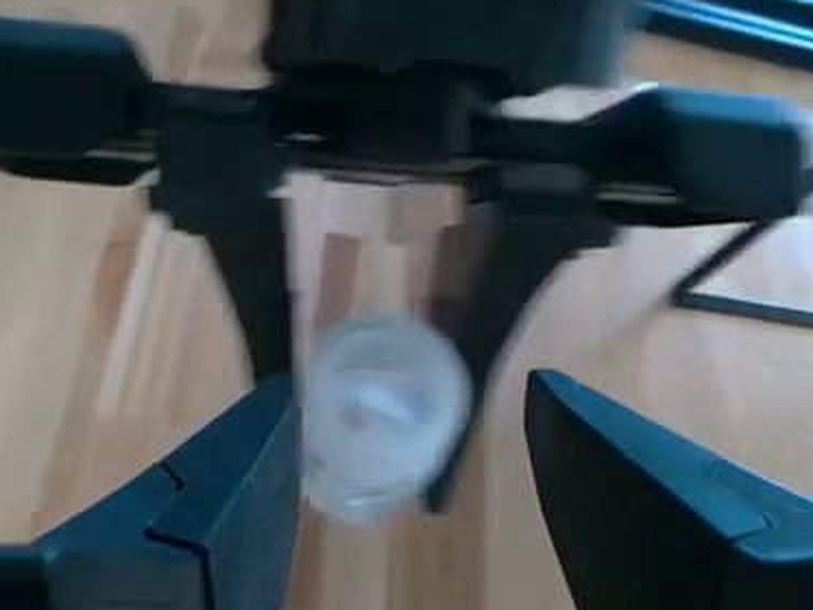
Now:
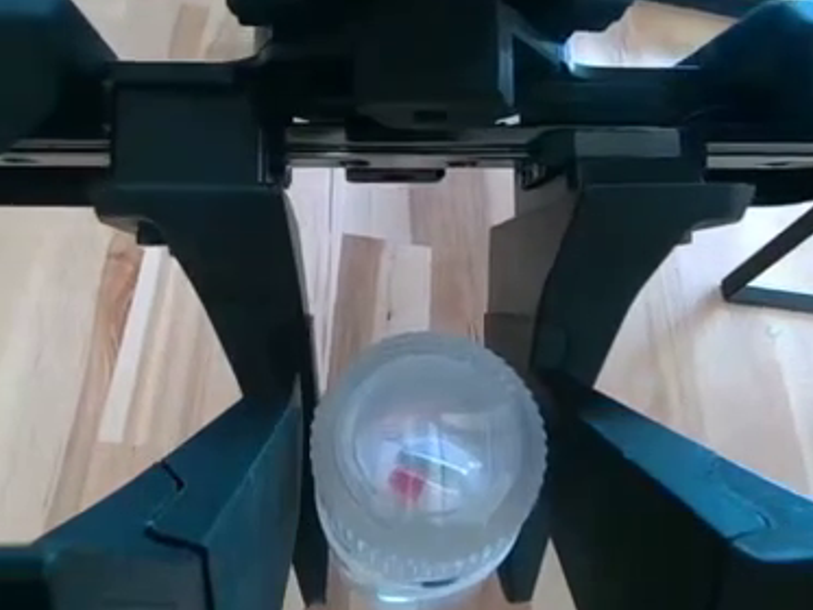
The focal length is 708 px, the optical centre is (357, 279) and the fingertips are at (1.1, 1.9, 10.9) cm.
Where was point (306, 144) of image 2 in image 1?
[305, 159]
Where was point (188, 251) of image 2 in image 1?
[215, 233]
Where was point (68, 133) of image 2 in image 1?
[121, 138]
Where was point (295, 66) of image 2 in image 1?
[302, 103]
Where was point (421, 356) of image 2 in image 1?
[381, 333]
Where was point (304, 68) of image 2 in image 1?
[307, 104]
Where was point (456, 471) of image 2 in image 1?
[400, 421]
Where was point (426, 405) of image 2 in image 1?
[382, 372]
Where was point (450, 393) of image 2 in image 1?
[403, 365]
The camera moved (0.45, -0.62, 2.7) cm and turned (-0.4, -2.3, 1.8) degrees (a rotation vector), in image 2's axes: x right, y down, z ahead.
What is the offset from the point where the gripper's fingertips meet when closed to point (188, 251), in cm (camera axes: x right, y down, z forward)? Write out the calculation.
Same point in image 1: (215, 233)
Lens distortion: small
Corrected for the turn = (215, 233) rotated by (0.4, 2.3, -1.8) degrees = (243, 232)
Parallax in x = 243 - 188 = 55 px
Pixels from centre = 243 - 357 = -114 px
Depth = (focal length * move right - pixels from centre * move ahead) / parallax = (708 * 0.45 - (-114) * 2.7) / 55 = (318.6 - (-307.8)) / 55 = 626.4 / 55 = 11.4 cm
Right of the camera = (x - centre x) * depth / focal length = (188 - 357) * 11.4 / 708 = -2.7 cm
Down from the camera = (y - centre y) * depth / focal length = (251 - 279) * 11.4 / 708 = -0.5 cm
Offset = (right, down, depth) - fingertips = (-2.7, -0.5, 11.4) - (1.1, 1.9, 10.9) = (-3.8, -2.4, 0.5) cm
Between the fingers? no
